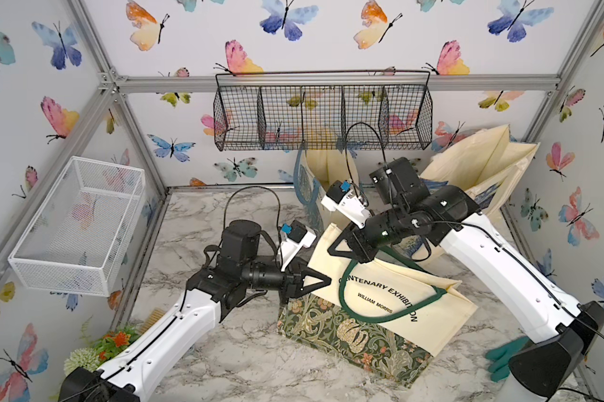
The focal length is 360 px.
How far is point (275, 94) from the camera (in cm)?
96.1
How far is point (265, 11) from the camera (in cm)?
84.4
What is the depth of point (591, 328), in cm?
42.5
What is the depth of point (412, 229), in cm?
54.2
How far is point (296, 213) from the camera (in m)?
1.179
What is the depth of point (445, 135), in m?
1.119
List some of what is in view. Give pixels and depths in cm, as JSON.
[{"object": "cream bag starry night print", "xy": [489, 157], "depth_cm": 107.2}]
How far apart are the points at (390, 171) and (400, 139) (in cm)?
60.3
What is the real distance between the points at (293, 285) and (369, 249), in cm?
15.2
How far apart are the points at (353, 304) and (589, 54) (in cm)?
83.7
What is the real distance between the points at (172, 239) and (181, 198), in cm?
18.2
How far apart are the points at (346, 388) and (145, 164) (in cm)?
89.9
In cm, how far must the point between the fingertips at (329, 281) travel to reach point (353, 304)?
7.9
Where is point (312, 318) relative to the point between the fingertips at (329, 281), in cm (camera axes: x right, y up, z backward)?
-3.4, -7.5, -0.6
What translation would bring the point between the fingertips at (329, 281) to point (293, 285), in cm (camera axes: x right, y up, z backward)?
-6.9, 0.4, 6.6
